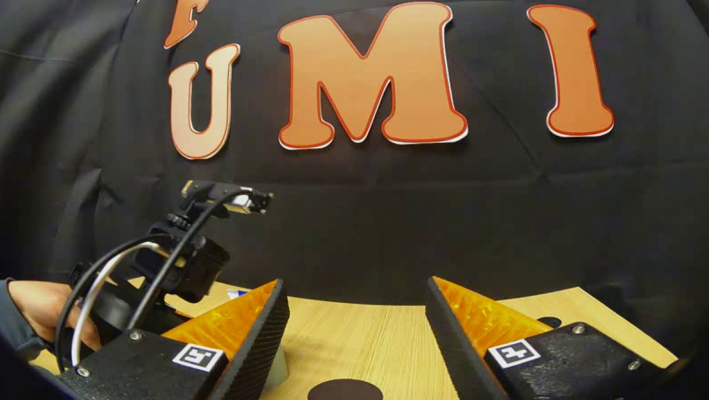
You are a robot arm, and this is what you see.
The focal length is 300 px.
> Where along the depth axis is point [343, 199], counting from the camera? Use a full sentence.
From where the picture was taken, point [343, 199] is about 545 mm away.
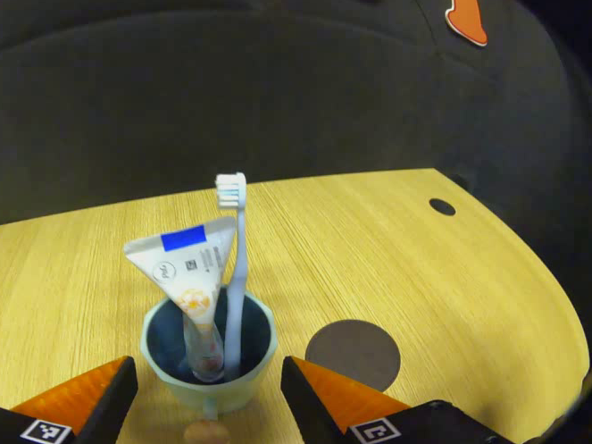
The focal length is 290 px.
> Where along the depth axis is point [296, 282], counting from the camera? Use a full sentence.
From where the picture was taken, point [296, 282] is about 307 mm away.
